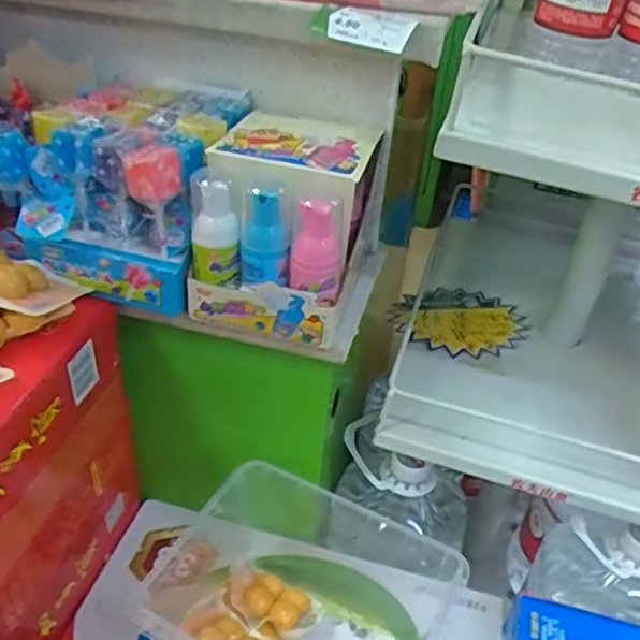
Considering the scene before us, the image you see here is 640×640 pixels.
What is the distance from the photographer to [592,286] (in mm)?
660

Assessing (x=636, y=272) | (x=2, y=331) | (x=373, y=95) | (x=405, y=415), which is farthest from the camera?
(x=636, y=272)

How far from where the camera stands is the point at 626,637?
540 mm

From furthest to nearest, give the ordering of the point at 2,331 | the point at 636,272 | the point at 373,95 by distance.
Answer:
the point at 636,272
the point at 373,95
the point at 2,331

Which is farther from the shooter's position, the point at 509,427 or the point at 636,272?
the point at 636,272

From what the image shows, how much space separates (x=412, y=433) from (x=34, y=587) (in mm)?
317

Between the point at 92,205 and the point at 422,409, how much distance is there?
31.2 centimetres

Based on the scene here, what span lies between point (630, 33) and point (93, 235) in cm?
43.7

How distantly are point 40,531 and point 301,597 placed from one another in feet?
0.722

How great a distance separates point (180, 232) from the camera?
1.571 feet

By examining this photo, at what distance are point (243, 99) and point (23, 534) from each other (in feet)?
1.185

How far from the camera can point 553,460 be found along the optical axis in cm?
56.9

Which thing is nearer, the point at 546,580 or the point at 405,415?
the point at 405,415

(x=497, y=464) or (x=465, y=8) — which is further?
(x=497, y=464)

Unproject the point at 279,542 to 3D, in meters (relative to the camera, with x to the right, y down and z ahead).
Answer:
(-0.037, 0.207, 0.625)

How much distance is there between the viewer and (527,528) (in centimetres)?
84.1

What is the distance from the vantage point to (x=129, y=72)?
0.566 meters

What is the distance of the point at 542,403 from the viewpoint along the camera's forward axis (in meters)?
0.655

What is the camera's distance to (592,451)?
56.6cm

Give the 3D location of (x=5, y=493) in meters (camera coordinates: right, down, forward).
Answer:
(-0.197, 0.109, 0.423)

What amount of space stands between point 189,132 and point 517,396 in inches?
15.29

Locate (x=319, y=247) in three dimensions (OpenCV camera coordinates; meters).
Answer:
(0.000, -0.048, 0.446)

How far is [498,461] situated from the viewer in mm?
575
